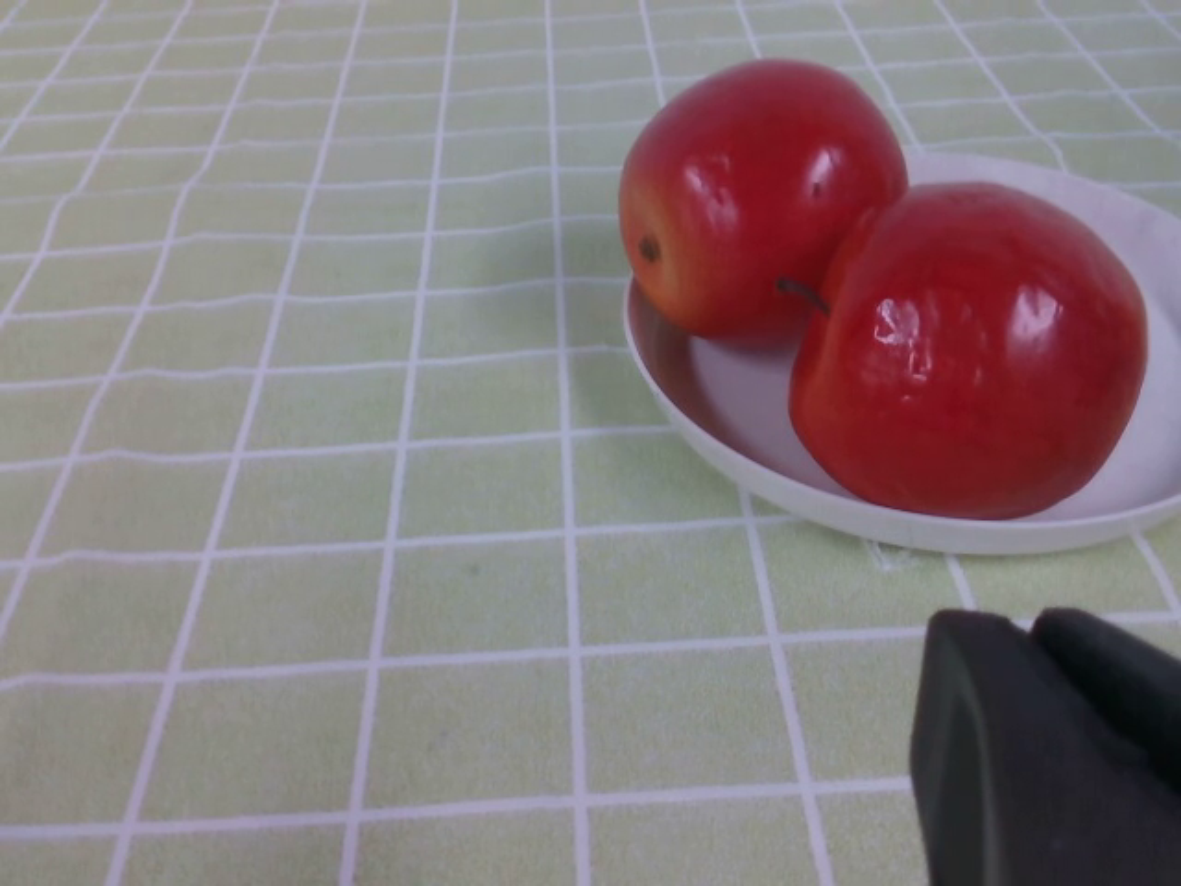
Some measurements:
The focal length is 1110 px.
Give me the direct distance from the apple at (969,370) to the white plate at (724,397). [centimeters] Close to 9.6 centimeters.
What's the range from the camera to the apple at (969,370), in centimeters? About 24.4 centimeters from the camera.
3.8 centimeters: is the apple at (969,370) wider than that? Yes.
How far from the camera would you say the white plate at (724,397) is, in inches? Estimated at 13.0 inches.
